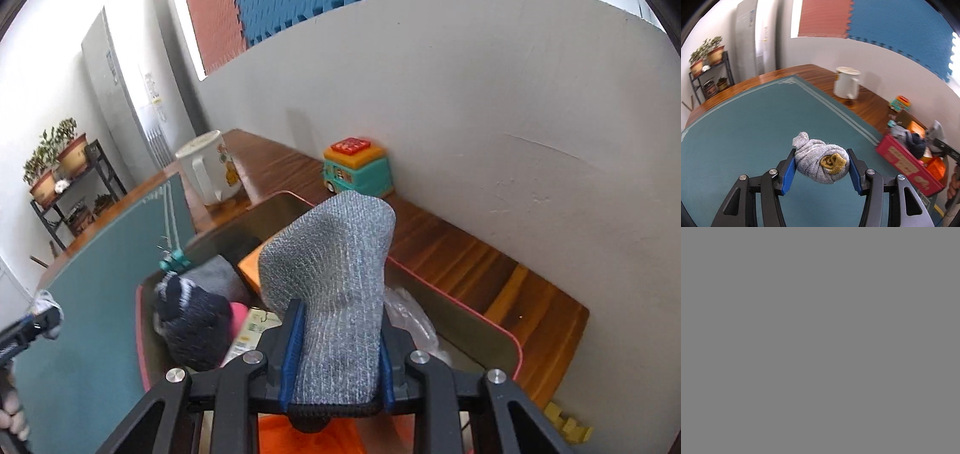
| range to the rolled grey sock ball at (820, 161) | 9.6cm |
| the teal mat at (750, 122) z-depth | 26.3cm |
| point (752, 157) z-depth | 19.0cm |
| point (824, 54) camera depth | 60.5cm |
| camera depth of point (838, 99) | 37.4cm |
| point (845, 190) distance from lens | 16.3cm |
| point (780, 183) distance to camera | 7.0cm |
| 3D dist the rolled grey sock ball at (820, 161) to the teal mat at (750, 122) | 26.6cm |
